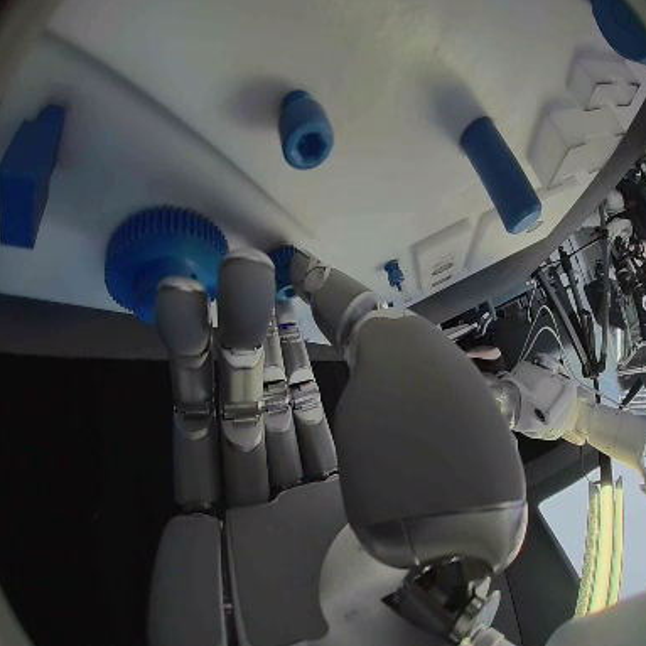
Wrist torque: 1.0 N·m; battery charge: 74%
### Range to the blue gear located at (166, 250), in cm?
7.7 cm

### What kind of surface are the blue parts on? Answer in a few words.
A smooth white surface

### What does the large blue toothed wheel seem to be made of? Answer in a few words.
Blue plastic

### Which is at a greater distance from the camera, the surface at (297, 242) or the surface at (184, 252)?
the surface at (297, 242)

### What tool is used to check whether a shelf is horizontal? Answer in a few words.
A spirit level

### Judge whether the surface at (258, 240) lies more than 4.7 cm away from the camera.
yes

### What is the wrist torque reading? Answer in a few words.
1.0 N·m

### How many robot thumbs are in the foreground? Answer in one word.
One

